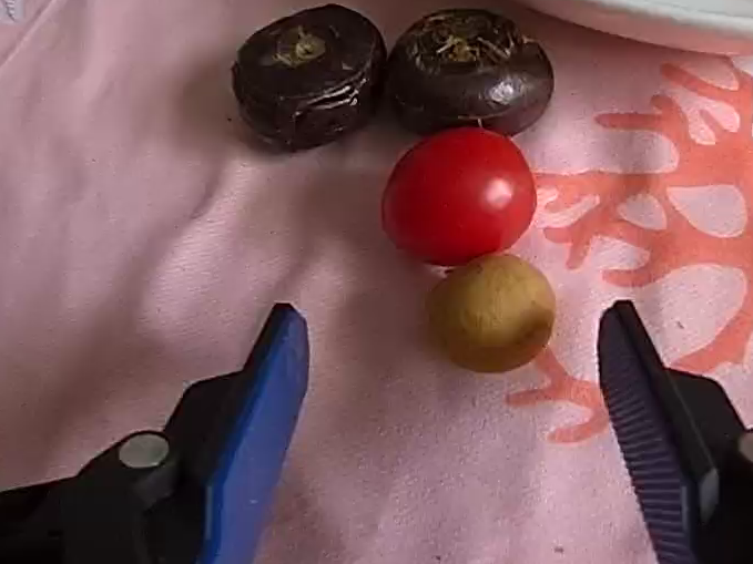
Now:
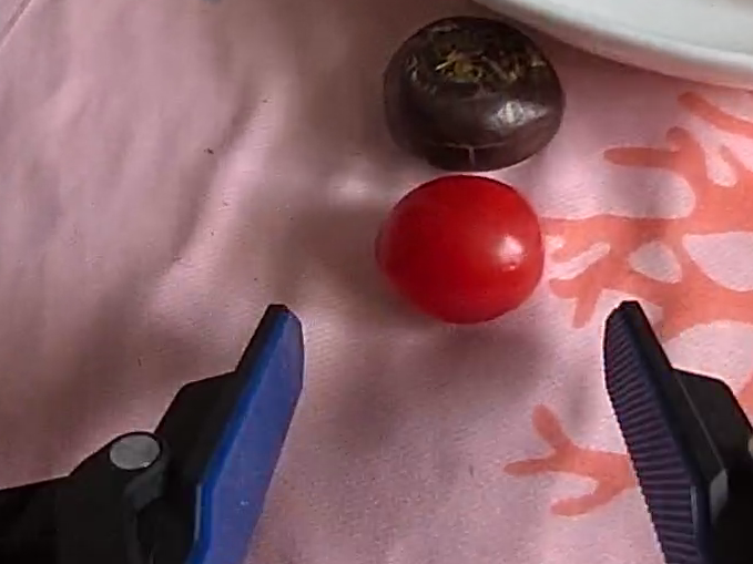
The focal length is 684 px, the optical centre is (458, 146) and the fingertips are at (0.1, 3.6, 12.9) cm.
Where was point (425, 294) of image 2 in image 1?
[427, 237]
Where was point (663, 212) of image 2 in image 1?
[649, 168]
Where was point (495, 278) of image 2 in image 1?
[491, 218]
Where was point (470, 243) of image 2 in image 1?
[468, 188]
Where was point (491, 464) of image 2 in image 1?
[492, 396]
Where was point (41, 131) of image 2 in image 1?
[67, 109]
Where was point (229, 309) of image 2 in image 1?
[246, 259]
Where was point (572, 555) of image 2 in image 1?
[570, 482]
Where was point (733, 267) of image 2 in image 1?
[715, 216]
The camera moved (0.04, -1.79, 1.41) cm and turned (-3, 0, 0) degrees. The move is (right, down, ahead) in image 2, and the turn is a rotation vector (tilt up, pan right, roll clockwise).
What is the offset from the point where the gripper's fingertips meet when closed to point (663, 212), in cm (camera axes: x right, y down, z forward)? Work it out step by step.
In image 1: (649, 168)
Lens distortion: small
With the camera's turn undone = (649, 168) rotated by (3, 0, 0) degrees = (649, 132)
Disparity in y = 132 − 212 = -80 px
Pixels from centre = 132 − 146 = -14 px
Depth = (focal length × move down − pixels from centre × move ahead) ÷ disparity = (684 × (-1.79) − (-14) × 1.41) ÷ (-80) = (-1224.36 − (-19.74)) ÷ (-80) = -1204.62 ÷ (-80) = 15.1 cm
Right of the camera ≈ 4.7 cm
Down from the camera ≈ 1.5 cm
From the fingertips = (right, down, depth) − fingertips = (4.7, 1.5, 15.1) − (0.1, 3.6, 12.9) = (4.6, -2.1, 2.2) cm
Between the fingers? no
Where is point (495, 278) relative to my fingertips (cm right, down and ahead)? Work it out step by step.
In image 1: (491, 218)
Lens distortion: small
With the camera's turn undone = (491, 218) rotated by (3, 0, 0) degrees = (491, 182)
Disparity in y = 182 − 278 = -96 px
Pixels from centre = 182 − 146 = 36 px
Depth = (focal length × move down − pixels from centre × move ahead) ÷ disparity = (684 × (-1.79) − 36 × 1.41) ÷ (-96) = (-1224.36 − 50.76) ÷ (-96) = -1275.12 ÷ (-96) = 13.3 cm
Right of the camera = (x − centre x) × depth ÷ focal length = (495 − 458) × 13.3 ÷ 684 = 0.7 cm
Down from the camera = (y − centre y) × depth ÷ focal length = (278 − 146) × 13.3 ÷ 684 = 2.6 cm
From the fingertips = (right, down, depth) − fingertips = (0.7, 2.6, 13.3) − (0.1, 3.6, 12.9) = (0.6, -1.0, 0.4) cm
Between the fingers? maybe
